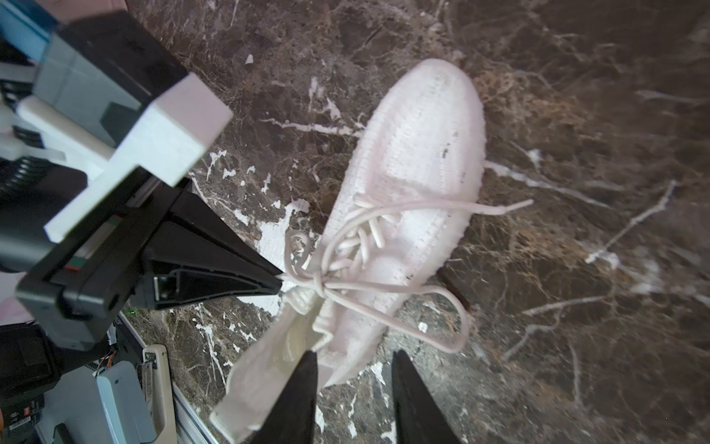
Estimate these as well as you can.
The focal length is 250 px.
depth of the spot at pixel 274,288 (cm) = 17.2
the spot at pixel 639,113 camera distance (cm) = 13.5
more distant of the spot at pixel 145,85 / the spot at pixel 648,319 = spot at pixel 648,319
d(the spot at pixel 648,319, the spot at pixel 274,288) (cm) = 22.4
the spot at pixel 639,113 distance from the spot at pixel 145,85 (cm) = 23.0
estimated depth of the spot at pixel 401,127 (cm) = 16.2
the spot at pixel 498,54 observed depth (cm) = 16.1
